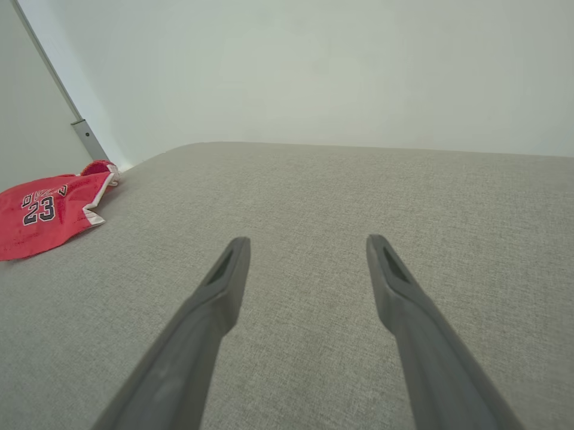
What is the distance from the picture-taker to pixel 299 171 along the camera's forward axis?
35.6 cm

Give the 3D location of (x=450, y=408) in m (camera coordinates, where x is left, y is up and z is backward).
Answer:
(-0.032, -0.038, -0.052)

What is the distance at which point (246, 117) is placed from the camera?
71.3 centimetres

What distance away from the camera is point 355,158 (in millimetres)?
363

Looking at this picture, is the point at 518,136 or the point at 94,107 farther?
the point at 94,107

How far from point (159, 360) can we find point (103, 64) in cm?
103.8

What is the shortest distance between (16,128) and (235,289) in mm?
1092

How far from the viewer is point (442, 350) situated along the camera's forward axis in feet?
0.20

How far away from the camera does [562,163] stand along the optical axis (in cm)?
25.8

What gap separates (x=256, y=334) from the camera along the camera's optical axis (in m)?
0.18

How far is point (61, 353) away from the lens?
0.23m

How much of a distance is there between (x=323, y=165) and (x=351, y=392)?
0.875 ft

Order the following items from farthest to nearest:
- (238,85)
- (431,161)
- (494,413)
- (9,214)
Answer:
(238,85)
(9,214)
(431,161)
(494,413)

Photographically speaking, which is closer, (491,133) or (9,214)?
(9,214)

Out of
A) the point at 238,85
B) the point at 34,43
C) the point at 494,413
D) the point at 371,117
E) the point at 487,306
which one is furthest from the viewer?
the point at 34,43

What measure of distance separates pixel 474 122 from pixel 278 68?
376 mm

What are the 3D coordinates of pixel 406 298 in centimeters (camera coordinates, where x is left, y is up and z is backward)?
(-3.3, -2.3, -7.8)

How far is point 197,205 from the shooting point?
33.8 cm

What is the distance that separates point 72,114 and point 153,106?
30.0 centimetres

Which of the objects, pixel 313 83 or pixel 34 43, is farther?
pixel 34 43

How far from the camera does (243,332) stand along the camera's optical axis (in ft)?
0.61

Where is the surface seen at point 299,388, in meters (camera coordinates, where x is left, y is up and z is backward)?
(-0.007, -0.093, -0.151)

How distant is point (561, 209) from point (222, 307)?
10.06 inches
